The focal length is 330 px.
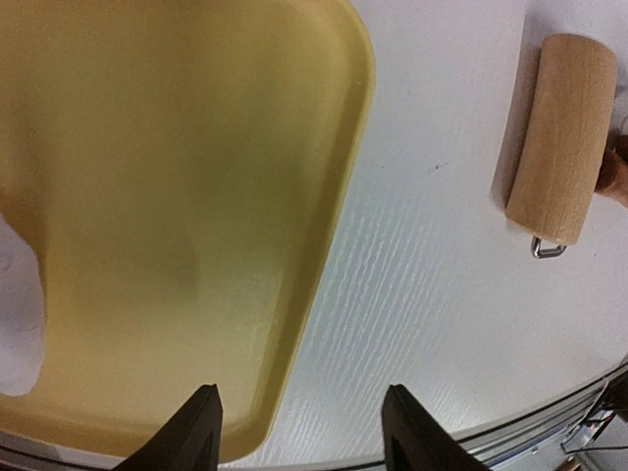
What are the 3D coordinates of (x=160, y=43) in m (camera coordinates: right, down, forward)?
(-0.048, -0.061, 0.092)

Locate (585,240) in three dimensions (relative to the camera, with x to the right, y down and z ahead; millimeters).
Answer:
(206, 9, 187)

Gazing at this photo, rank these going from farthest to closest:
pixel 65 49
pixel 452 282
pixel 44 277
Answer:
pixel 452 282, pixel 44 277, pixel 65 49

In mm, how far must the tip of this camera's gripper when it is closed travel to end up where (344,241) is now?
63

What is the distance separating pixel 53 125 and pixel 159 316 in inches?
3.36

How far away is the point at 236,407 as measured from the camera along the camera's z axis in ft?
0.507

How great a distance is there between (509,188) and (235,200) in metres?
0.133

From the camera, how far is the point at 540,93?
0.121m

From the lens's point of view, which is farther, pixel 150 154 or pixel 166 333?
pixel 166 333

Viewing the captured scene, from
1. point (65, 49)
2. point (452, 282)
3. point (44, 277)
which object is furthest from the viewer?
point (452, 282)

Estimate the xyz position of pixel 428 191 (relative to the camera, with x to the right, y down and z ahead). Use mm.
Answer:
(52, -16, 135)

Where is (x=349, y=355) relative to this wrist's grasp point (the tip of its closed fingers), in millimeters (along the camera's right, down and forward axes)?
(22, 11, 65)

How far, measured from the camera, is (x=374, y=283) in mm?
144

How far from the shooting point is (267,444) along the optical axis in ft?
0.568

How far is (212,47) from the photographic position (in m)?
0.097

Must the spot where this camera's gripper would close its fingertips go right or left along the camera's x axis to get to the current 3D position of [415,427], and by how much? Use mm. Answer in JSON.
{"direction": "right", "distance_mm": 26}

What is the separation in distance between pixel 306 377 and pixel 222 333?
5.2 cm

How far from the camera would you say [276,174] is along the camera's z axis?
0.116 metres

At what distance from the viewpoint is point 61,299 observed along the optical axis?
0.362 ft

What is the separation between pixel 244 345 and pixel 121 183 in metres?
0.085

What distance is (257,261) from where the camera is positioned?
4.98 inches

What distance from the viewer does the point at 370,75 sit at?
106mm

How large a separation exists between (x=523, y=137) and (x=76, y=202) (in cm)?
20.0

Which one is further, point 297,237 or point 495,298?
point 495,298

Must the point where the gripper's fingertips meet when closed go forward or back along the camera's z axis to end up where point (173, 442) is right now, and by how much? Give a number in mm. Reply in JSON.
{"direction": "back", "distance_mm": 33}

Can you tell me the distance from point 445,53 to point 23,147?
16.8cm

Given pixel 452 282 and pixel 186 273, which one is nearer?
pixel 186 273
